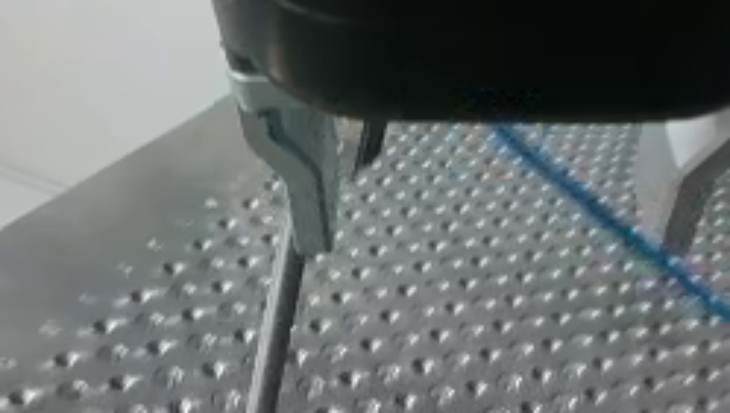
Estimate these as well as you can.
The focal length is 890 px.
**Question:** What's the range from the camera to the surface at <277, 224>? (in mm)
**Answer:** 373

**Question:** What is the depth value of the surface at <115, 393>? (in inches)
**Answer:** 10.9

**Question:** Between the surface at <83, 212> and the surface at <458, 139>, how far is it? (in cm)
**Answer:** 20.7

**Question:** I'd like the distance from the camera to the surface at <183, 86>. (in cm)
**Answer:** 141.7

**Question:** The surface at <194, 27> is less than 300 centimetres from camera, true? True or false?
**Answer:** true

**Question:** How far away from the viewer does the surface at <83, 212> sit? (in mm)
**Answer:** 355

